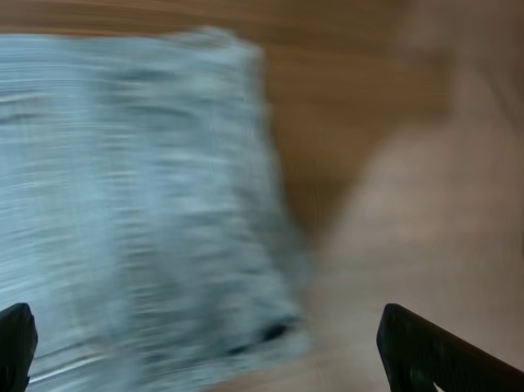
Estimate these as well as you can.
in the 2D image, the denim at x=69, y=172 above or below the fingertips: Above.
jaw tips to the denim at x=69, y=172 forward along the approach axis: 115 millimetres.
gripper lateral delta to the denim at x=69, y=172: 78 millimetres left.
